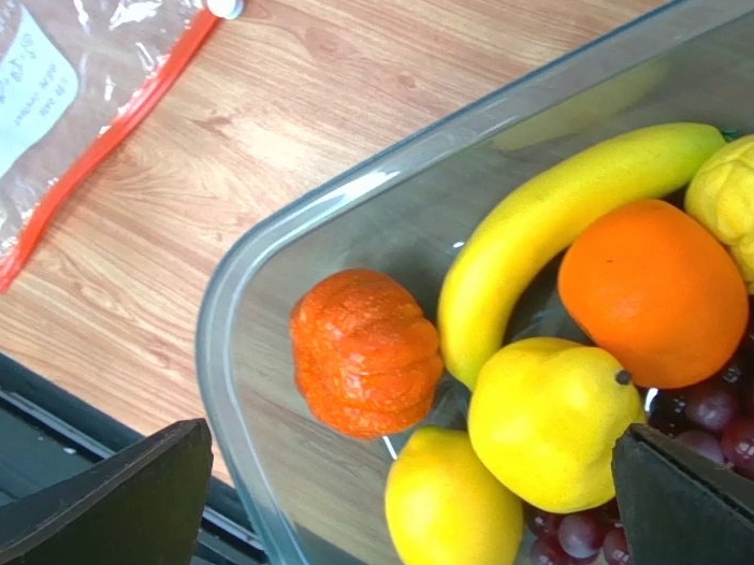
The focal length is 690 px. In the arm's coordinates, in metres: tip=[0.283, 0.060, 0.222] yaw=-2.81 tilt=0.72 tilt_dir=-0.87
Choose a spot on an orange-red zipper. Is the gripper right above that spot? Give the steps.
Orange-red zipper: pixel (158, 85)
Going straight down, the gripper lands at: (532, 307)
Error right in the picture ≈ -0.210 m
Error up in the picture ≈ 0.114 m
Picture right, in the arm's axes = (cos(yaw), sin(yaw)) = (cos(-2.81), sin(-2.81)) = (-0.946, -0.326)
Picture up, in the arm's axes = (-sin(yaw), cos(yaw)) = (0.326, -0.946)
Move = error right * picture right + error up * picture up = -0.210 * (-0.946, -0.326) + 0.114 * (0.326, -0.946) = (0.236, -0.039) m
New position = tip + move = (0.283, 0.060) + (0.236, -0.039) = (0.519, 0.021) m
Distance to move = sqrt(0.236^2 + (-0.039)^2) = 0.239 m
Lined up (within 0.02 m)? 0.239 >= 0.02, so no
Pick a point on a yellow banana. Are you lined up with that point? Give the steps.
Yellow banana: pixel (640, 165)
Going straight down, the gripper lands at: (532, 307)
Error right in the picture ≈ 0.045 m
Error up in the picture ≈ 0.063 m
Picture right, in the arm's axes = (cos(yaw), sin(yaw)) = (cos(-2.81), sin(-2.81)) = (-0.946, -0.326)
Picture up, in the arm's axes = (-sin(yaw), cos(yaw)) = (0.326, -0.946)
Move = error right * picture right + error up * picture up = 0.045 * (-0.946, -0.326) + 0.063 * (0.326, -0.946) = (-0.022, -0.074) m
New position = tip + move = (0.283, 0.060) + (-0.022, -0.074) = (0.261, -0.014) m
Distance to move = sqrt((-0.022)^2 + (-0.074)^2) = 0.077 m
Lined up (within 0.02 m)? 0.077 >= 0.02, so no
